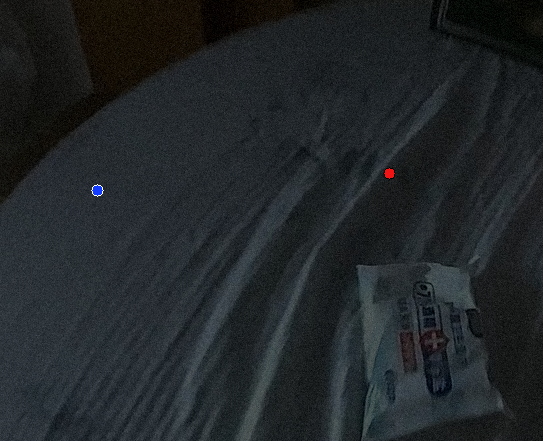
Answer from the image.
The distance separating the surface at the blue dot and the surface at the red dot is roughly 216 millimeters.
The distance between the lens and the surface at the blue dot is 368 millimeters.
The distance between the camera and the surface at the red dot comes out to 342 millimeters.
